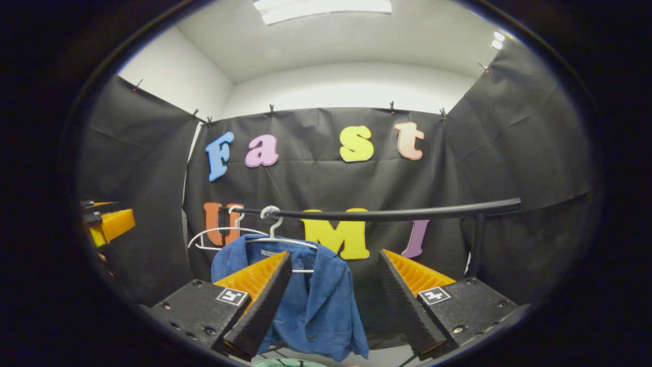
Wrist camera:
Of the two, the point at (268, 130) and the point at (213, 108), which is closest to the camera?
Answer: The point at (268, 130).
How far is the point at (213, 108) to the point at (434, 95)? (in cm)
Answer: 285cm.
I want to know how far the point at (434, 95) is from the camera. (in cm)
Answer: 155cm.
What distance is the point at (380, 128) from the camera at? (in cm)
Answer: 97cm.
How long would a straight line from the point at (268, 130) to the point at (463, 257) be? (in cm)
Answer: 149cm.
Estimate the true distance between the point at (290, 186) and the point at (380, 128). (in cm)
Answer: 67cm.
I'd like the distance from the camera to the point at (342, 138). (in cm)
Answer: 95cm.
